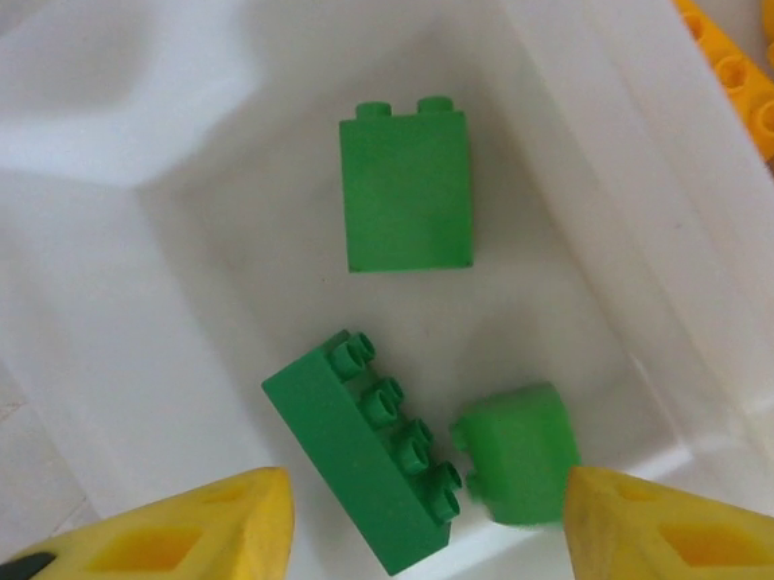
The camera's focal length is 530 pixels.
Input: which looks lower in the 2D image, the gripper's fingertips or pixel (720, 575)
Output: Pixel (720, 575).
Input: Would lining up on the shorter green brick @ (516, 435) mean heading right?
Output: Yes.
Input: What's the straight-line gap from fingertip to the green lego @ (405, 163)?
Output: Approximately 7.7 cm.
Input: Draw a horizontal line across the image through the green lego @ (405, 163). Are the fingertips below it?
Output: Yes.
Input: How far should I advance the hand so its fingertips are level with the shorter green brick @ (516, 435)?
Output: Approximately 4.0 cm.
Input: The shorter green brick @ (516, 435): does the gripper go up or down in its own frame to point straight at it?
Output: Down.
